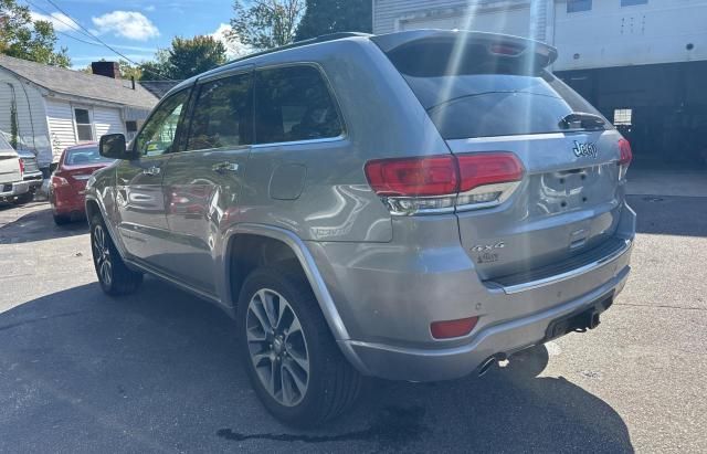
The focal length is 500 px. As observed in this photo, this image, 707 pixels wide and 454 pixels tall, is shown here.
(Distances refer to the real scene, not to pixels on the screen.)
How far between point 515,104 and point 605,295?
1093 millimetres

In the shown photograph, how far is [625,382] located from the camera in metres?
3.02

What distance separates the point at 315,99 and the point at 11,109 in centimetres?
2004

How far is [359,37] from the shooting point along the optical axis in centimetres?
251

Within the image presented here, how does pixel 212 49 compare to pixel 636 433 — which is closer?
pixel 636 433

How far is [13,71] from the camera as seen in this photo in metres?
17.7

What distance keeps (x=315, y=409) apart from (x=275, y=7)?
4045 cm

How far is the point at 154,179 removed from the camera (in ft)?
12.6

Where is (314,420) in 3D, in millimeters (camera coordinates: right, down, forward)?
(-201, 991, 2588)

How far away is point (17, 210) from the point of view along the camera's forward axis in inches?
487

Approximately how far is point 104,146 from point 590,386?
4.17m

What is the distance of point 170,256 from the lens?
3814 millimetres

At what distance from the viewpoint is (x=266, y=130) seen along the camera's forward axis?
283 centimetres

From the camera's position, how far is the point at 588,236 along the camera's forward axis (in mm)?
2615

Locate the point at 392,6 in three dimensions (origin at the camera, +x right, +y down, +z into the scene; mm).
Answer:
(1191, -6708, 15320)

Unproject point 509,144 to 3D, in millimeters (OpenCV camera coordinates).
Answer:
(679, -360, 2193)

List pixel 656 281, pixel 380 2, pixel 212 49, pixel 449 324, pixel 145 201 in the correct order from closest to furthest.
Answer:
pixel 449 324, pixel 145 201, pixel 656 281, pixel 380 2, pixel 212 49

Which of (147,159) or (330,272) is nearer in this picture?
(330,272)

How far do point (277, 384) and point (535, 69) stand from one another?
2.31m

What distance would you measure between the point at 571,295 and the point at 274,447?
1657 millimetres

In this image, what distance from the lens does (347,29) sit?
98.4 feet

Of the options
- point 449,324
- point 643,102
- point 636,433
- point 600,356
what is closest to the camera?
point 449,324

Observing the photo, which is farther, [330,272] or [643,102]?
[643,102]
